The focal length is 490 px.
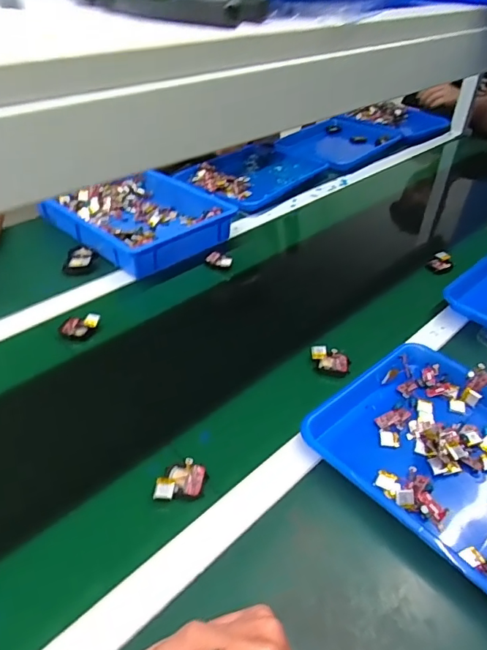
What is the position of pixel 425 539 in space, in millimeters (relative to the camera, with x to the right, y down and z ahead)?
(169, 199, 453)

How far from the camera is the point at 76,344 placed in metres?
0.695

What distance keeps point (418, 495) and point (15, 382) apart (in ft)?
1.674

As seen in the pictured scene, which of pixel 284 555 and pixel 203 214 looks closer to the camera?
pixel 284 555

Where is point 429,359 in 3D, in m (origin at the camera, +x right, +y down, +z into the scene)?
(0.247, 0.045, 0.649)

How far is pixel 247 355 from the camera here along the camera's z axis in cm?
135.3

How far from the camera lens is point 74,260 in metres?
0.833

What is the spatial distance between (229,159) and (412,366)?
86.6cm

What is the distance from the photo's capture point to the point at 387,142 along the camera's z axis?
1.357m

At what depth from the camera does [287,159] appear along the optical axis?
125.7 centimetres

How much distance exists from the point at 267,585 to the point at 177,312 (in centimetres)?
97.6

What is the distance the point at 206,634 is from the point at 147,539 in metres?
0.186

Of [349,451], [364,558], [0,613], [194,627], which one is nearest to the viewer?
[194,627]

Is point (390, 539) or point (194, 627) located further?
point (390, 539)

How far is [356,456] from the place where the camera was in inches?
21.30

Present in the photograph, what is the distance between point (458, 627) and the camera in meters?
0.418

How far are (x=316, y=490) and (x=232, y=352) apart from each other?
2.818 feet

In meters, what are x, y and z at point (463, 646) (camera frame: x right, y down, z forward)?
(0.185, 0.270, 0.410)

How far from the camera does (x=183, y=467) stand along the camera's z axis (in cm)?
52.8

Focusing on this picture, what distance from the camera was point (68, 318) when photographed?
714mm

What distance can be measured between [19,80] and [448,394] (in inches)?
23.10

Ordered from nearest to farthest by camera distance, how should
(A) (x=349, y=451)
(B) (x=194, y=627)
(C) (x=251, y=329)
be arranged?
1. (B) (x=194, y=627)
2. (A) (x=349, y=451)
3. (C) (x=251, y=329)

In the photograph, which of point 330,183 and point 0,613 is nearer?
point 0,613
